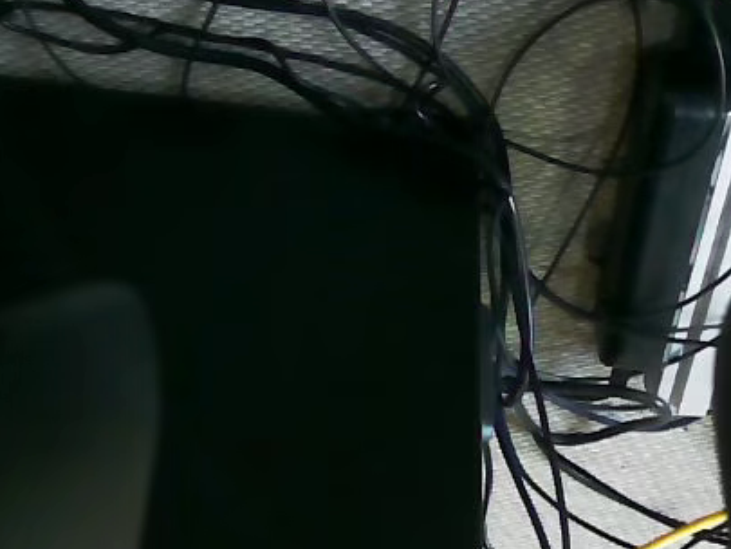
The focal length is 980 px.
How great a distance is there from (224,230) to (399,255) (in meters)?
0.091

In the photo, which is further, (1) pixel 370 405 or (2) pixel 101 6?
(2) pixel 101 6

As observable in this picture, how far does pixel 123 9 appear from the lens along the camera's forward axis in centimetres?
65.4

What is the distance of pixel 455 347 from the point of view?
1.446 ft

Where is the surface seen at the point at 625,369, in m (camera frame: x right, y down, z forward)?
(0.187, 0.068, 0.687)

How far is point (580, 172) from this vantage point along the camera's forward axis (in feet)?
2.153

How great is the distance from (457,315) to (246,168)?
0.178 metres

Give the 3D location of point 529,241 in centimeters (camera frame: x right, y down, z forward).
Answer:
(11.5, -2.2, 68.2)

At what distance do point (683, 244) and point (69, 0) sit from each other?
0.410 metres

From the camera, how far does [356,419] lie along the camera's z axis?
395 millimetres

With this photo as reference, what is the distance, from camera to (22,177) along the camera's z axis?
1.824ft

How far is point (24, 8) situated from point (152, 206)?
0.208 meters

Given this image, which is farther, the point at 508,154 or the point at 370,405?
the point at 508,154

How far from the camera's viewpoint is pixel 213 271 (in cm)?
48.7

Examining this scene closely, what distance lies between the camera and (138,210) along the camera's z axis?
0.531 meters

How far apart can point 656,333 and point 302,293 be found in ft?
0.988

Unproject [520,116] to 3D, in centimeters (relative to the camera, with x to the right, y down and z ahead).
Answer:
(10.2, -10.0, 64.5)

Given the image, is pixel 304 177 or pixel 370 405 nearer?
pixel 370 405

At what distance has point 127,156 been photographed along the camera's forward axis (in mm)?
584

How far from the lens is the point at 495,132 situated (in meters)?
0.648

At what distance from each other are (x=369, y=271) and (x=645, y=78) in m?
0.239
